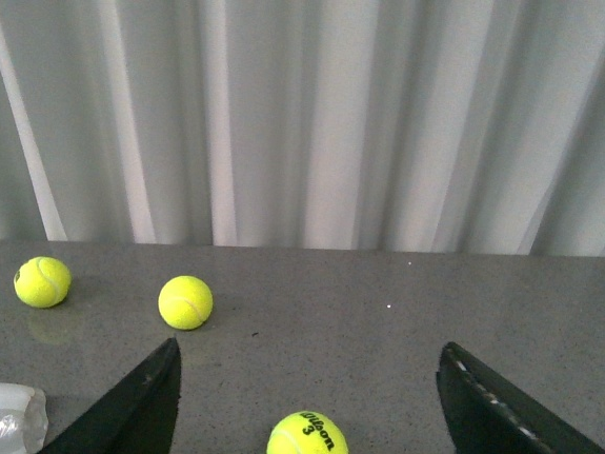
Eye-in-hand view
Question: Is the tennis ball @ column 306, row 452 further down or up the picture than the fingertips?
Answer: Down.

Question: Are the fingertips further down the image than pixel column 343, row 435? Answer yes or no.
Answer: No.

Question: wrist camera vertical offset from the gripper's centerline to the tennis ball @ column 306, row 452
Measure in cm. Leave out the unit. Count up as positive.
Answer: -21.8

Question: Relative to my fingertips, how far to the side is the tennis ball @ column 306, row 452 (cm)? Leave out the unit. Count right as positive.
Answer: 2.1

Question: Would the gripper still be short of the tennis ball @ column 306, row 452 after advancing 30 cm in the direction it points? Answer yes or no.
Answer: No.

